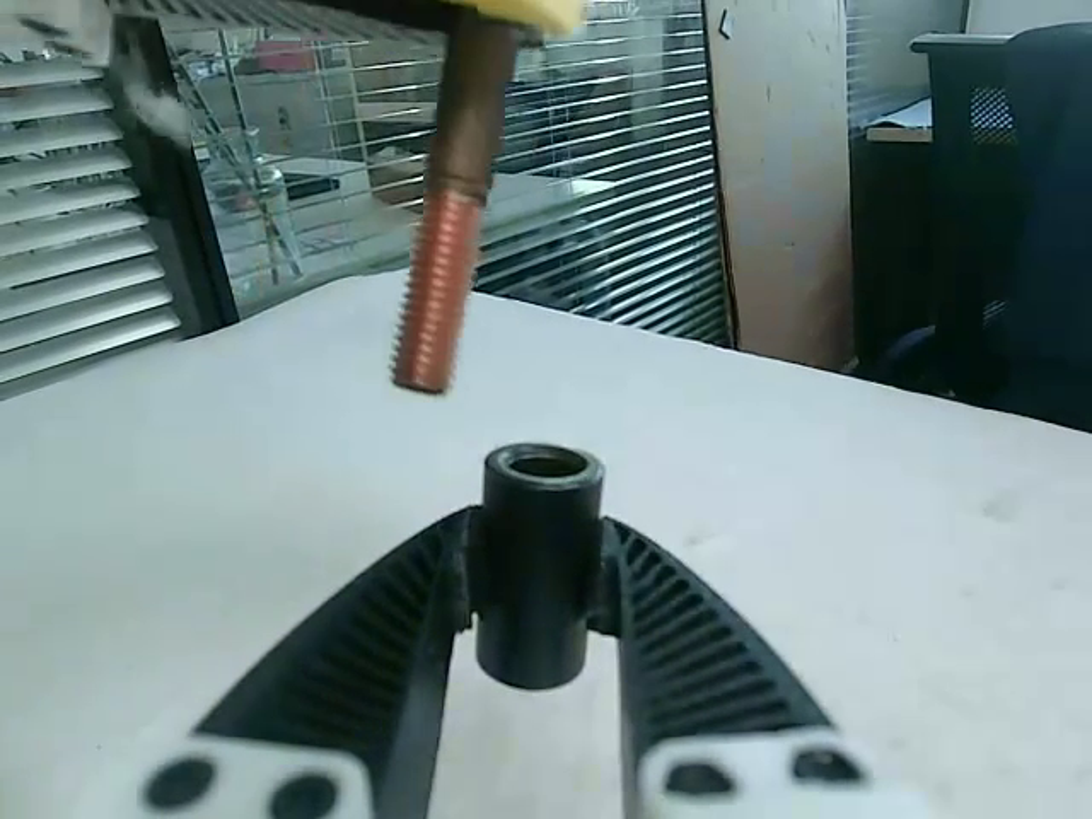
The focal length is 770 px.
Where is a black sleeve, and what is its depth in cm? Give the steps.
Pixel: (541, 514)
Endpoints: (525, 688), (542, 444)
Apparent span = sqrt((542 - 525)^2 + (688 - 444)^2) = 245 px
True span: about 4.1 cm
Depth = focal length * true span / apparent span = 770 * 4.1 / 245 = 12.9 cm
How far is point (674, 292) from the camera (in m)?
1.443
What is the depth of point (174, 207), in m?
0.710
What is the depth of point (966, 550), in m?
0.343
